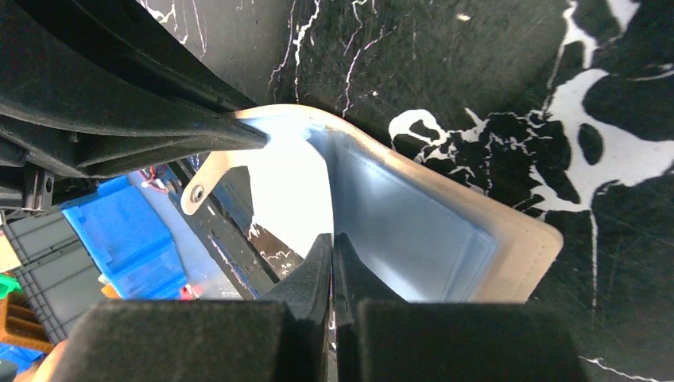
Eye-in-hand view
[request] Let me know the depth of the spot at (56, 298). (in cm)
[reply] I'd estimate 191cm.
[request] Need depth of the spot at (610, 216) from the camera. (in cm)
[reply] 8cm or so.
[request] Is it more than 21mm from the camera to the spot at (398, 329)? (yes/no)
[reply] Yes.
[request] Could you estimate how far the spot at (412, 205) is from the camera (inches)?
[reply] Maybe 5in.
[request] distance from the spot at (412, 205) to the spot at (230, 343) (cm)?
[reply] Estimated: 10cm.
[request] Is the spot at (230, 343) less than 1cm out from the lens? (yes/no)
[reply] No.
